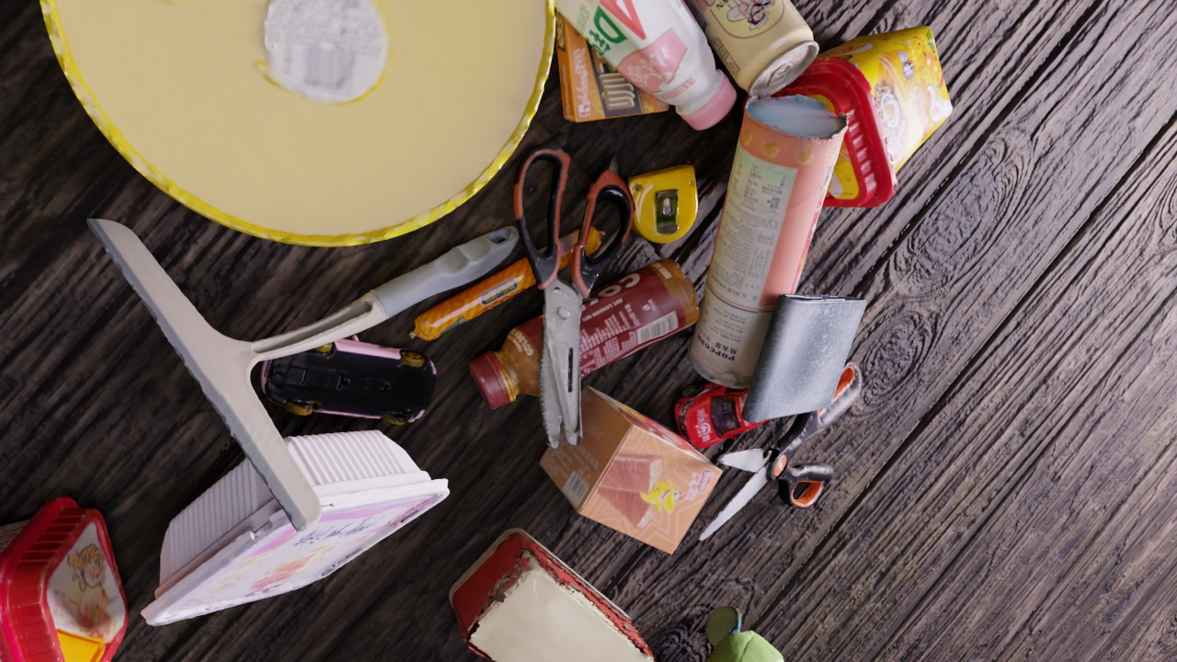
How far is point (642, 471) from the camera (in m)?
0.623
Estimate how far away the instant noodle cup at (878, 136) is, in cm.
64.5
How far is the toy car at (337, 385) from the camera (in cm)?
59.1
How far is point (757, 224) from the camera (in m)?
0.585
